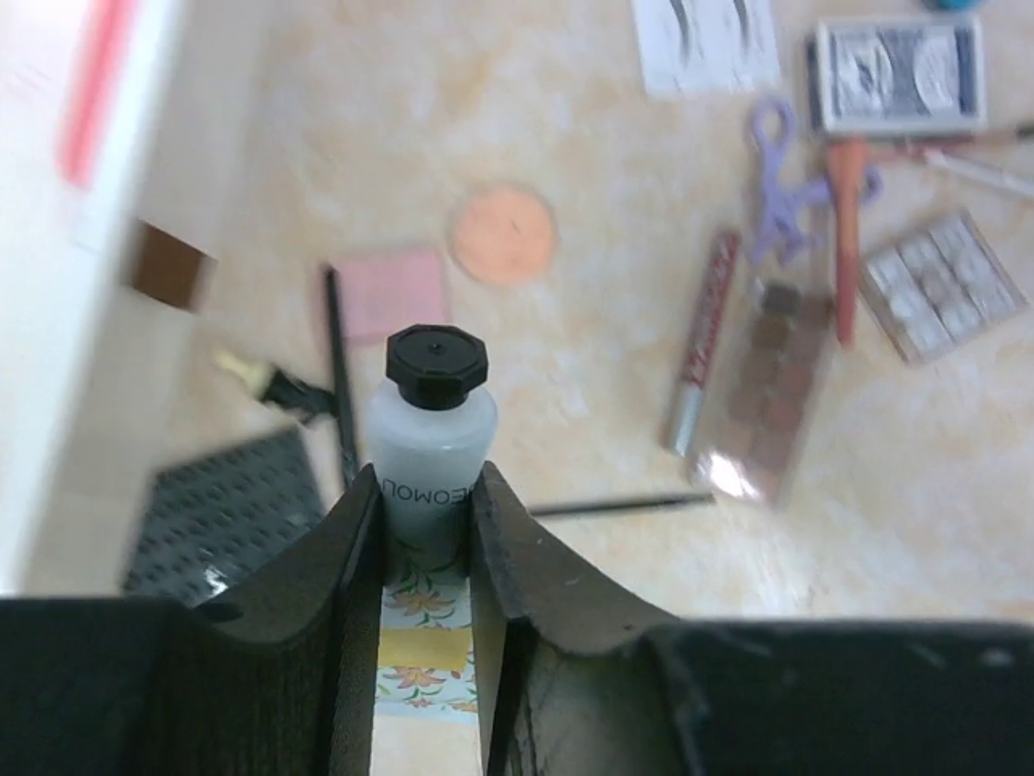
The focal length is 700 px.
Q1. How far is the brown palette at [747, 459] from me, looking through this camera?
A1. 396 millimetres.

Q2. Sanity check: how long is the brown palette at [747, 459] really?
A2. 123 millimetres.

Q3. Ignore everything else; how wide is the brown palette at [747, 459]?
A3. 46 millimetres.

